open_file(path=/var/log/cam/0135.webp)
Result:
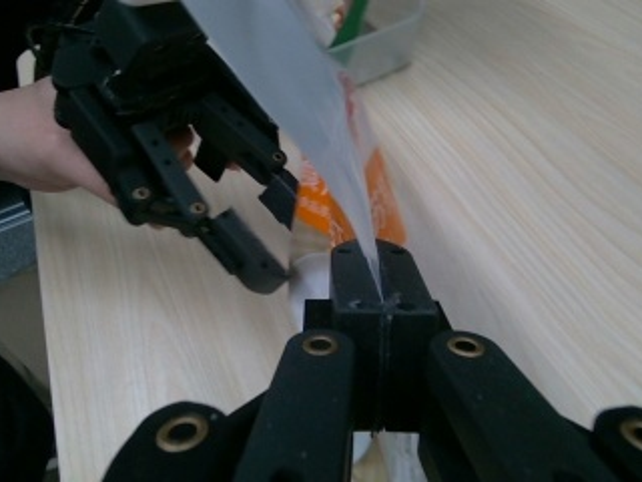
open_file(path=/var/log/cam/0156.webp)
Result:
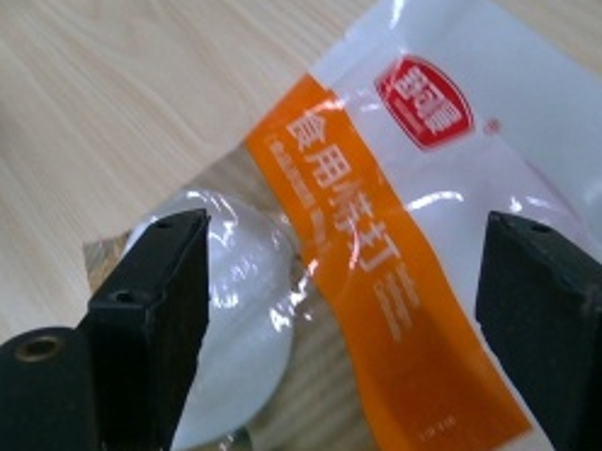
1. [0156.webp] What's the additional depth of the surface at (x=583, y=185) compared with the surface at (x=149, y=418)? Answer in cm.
by 5.9 cm
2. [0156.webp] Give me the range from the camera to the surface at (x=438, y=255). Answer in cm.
Somewhere near 14.4 cm.
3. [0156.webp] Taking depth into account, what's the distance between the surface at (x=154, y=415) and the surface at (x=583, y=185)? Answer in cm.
Approximately 11.3 cm.
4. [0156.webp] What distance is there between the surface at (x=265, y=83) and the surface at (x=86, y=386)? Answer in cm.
It's about 21.5 cm.
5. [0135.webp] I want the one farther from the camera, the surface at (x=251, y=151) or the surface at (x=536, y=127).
That's the surface at (x=536, y=127).
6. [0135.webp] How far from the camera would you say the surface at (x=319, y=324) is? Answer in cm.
The surface at (x=319, y=324) sits about 8.9 cm away.
